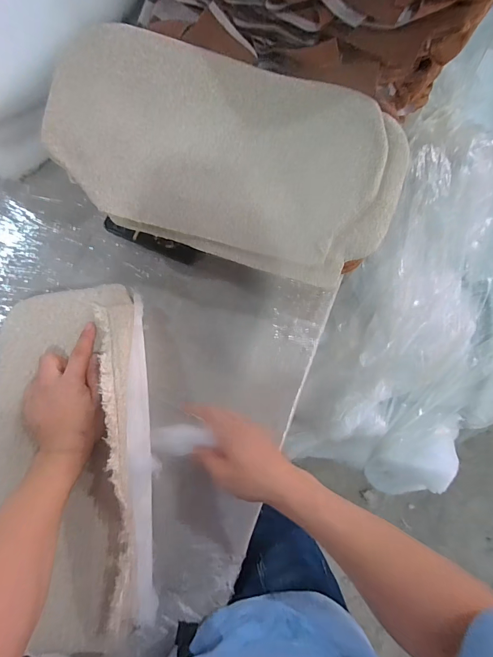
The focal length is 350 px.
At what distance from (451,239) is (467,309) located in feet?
0.618

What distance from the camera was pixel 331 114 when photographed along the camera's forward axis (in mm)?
494

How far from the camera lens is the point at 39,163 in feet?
1.957

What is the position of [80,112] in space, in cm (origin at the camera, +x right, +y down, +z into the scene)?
(-22.9, -29.8, 48.9)

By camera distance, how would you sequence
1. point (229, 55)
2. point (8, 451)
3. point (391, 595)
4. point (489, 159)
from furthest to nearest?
point (489, 159), point (229, 55), point (8, 451), point (391, 595)

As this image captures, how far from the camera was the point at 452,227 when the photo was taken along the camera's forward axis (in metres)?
0.604

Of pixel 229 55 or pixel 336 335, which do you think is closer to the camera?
pixel 229 55

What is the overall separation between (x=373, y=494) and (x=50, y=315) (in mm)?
1104

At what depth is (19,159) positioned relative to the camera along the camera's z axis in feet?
1.874

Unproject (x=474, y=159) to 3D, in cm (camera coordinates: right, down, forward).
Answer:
(39.2, -29.0, 60.9)

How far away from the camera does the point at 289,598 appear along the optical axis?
0.462m

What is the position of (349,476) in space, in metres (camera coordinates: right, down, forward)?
(0.340, 0.488, 1.170)

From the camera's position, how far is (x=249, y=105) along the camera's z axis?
1.681 feet

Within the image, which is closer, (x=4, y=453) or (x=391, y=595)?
(x=391, y=595)

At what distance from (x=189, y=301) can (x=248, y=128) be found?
0.267m

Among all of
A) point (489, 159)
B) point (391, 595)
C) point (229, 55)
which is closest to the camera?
point (391, 595)

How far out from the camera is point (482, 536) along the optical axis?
114.8 cm

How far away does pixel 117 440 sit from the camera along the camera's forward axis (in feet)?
1.390

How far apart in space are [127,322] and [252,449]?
24.1 cm

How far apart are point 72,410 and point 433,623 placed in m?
0.439

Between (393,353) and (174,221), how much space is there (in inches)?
18.66

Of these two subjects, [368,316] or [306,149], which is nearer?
[306,149]

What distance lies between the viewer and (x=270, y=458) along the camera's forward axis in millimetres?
419
